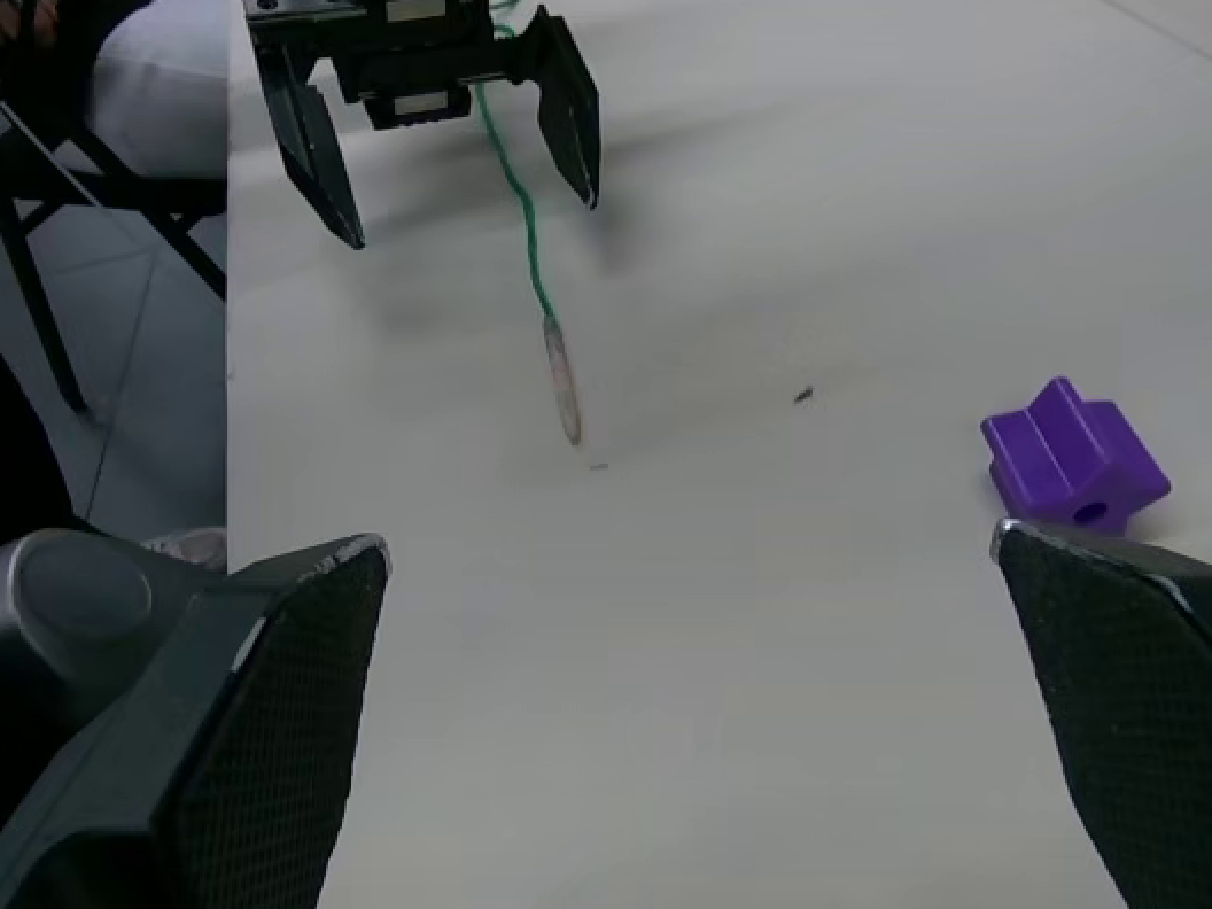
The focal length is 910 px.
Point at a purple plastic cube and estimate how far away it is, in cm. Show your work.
Position in the image: (1070, 464)
Endpoints: (1008, 508), (1129, 424)
Apparent size = sqrt((1129 - 1008)^2 + (508 - 424)^2) = 147 px
Real size: about 3.2 cm
Depth = focal length * real size / apparent size = 910 * 3.2 / 147 = 19.8 cm
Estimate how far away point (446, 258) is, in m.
0.33
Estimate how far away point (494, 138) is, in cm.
37.7
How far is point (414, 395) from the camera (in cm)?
27.8
